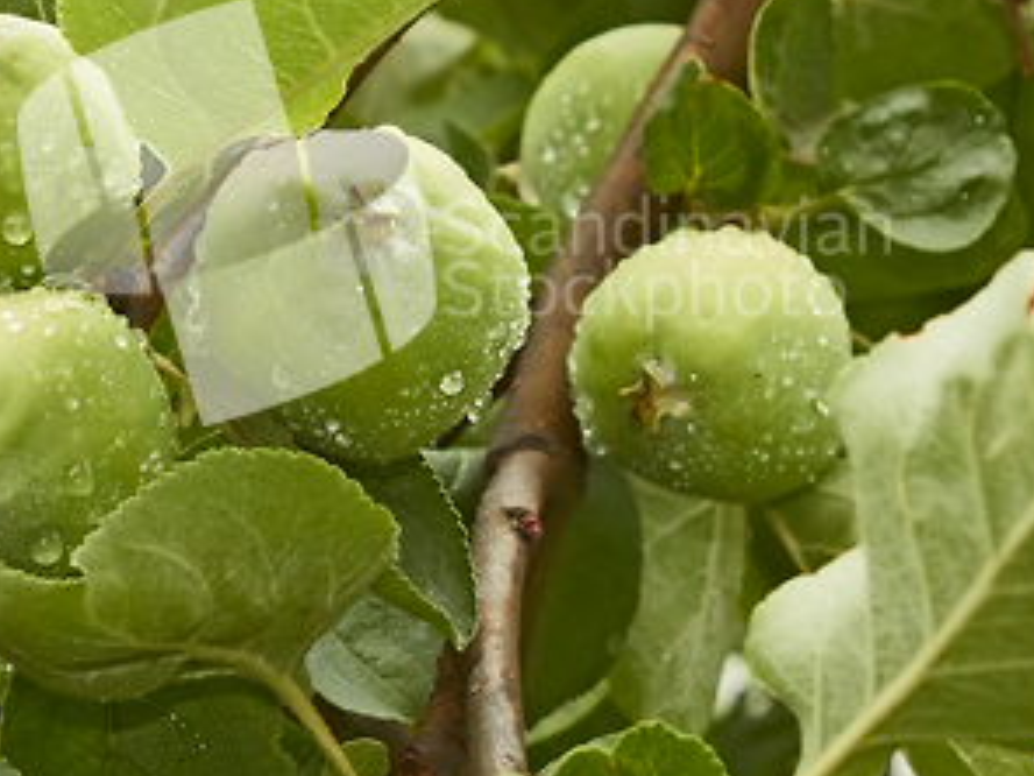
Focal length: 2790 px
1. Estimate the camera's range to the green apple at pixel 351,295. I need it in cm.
36.5
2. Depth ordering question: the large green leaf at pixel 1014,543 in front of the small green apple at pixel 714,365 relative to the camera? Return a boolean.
true
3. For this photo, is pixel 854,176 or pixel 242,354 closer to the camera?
pixel 242,354
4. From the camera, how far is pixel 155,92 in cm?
36.2
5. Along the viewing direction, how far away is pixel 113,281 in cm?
37.2
